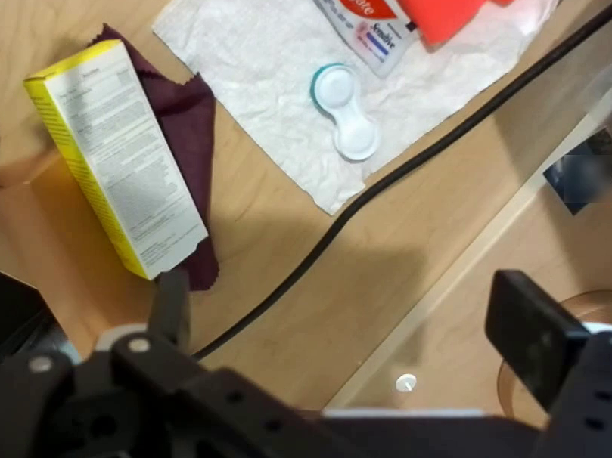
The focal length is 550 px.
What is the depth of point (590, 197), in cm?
41.8
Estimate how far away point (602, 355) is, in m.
0.11
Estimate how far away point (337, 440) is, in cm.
7.9
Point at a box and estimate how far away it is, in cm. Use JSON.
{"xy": [85, 93], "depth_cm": 29.1}
